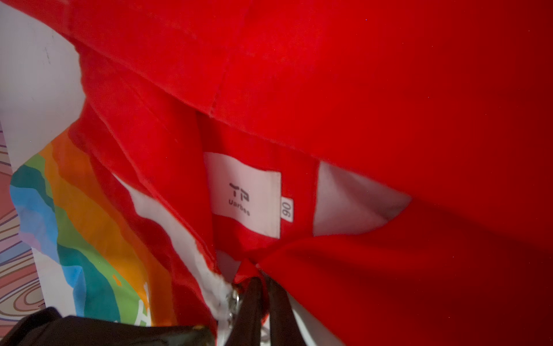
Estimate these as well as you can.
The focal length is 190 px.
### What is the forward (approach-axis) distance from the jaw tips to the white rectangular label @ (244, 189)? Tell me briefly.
Approximately 22 mm.

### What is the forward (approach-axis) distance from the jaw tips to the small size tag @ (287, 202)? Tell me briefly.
Approximately 11 mm.

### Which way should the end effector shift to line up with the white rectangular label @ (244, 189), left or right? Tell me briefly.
Left, as far as I can tell.

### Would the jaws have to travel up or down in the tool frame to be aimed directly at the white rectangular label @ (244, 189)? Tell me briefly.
It's up.

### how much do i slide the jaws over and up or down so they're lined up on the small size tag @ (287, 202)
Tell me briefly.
I'd say 7 mm to the right and 37 mm up.

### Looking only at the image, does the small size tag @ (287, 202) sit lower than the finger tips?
No.

